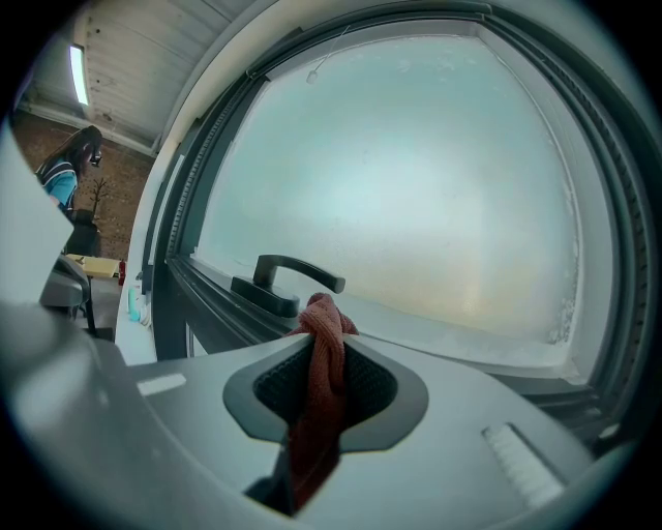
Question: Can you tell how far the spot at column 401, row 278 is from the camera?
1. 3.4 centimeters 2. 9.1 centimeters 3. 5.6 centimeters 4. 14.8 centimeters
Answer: 4. 14.8 centimeters

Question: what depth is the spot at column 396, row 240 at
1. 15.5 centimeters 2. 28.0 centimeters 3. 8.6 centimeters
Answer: 1. 15.5 centimeters

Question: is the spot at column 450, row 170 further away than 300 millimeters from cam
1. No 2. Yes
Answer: 1. No

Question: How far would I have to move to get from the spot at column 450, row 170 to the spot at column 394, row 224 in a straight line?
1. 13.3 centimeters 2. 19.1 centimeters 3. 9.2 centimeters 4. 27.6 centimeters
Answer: 3. 9.2 centimeters

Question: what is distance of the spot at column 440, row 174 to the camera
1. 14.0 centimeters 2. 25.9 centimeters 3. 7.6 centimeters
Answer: 1. 14.0 centimeters

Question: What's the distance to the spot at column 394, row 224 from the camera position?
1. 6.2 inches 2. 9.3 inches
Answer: 1. 6.2 inches

